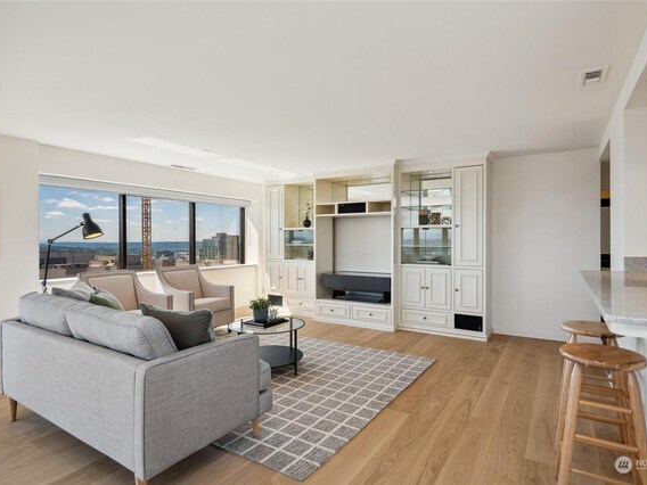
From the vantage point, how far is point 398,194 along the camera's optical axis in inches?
205

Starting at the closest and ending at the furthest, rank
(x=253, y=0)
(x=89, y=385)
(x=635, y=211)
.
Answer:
(x=253, y=0)
(x=89, y=385)
(x=635, y=211)

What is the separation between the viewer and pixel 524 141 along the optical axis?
13.3ft

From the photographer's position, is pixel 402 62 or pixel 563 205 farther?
pixel 563 205

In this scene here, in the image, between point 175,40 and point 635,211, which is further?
point 635,211

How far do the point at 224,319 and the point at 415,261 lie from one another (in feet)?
9.24

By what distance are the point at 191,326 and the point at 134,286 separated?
9.97ft

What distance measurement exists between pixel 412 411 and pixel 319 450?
0.86m

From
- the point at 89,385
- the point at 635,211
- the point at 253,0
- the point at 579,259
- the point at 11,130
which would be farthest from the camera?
the point at 579,259

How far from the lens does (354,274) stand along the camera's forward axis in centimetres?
572

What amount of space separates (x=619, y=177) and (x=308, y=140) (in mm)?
2858

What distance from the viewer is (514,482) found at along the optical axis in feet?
6.34

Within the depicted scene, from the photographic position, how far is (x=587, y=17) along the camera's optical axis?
1751 mm

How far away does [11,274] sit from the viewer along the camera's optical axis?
3974 mm

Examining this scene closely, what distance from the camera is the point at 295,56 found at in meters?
2.19

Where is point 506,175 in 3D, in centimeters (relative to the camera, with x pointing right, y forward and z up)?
(248, 484, 90)

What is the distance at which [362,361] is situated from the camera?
384 cm

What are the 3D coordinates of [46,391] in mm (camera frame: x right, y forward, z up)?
(-1688, 2268, -907)

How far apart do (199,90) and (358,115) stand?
4.33 feet

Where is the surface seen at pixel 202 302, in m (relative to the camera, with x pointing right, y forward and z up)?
(-1.59, 4.84, -0.79)

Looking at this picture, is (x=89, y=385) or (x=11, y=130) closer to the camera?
(x=89, y=385)

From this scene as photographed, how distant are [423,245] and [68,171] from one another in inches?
184

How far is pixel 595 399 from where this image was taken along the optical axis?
3099 mm
